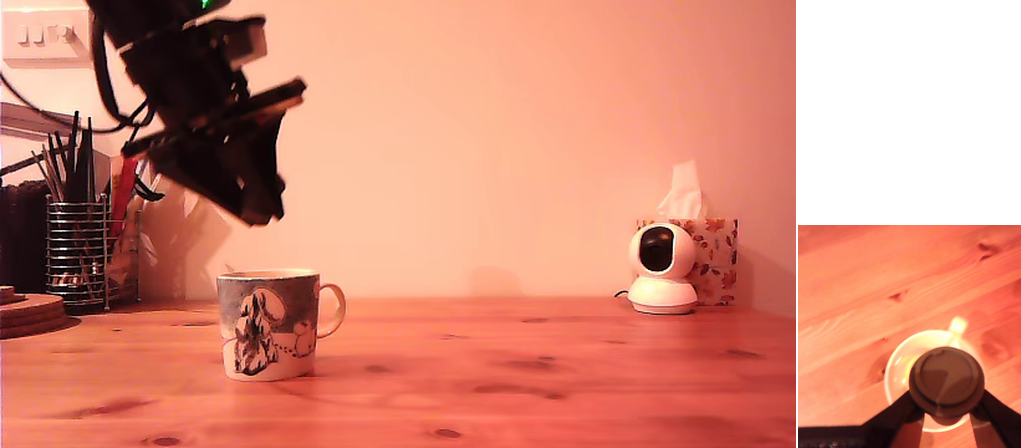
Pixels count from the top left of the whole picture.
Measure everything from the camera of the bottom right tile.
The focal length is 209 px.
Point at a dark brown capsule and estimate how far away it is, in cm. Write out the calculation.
Position in the image: (946, 382)
Endpoints: (909, 383), (984, 383)
Apparent size = 984 − 909 = 75 px
Actual size ≈ 3.4 cm
Depth = focal length × actual size ÷ apparent size = 209 × 3.4 ÷ 75 = 9.5 cm
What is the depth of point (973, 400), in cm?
9.1
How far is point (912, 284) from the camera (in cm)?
27.6
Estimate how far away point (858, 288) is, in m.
0.265
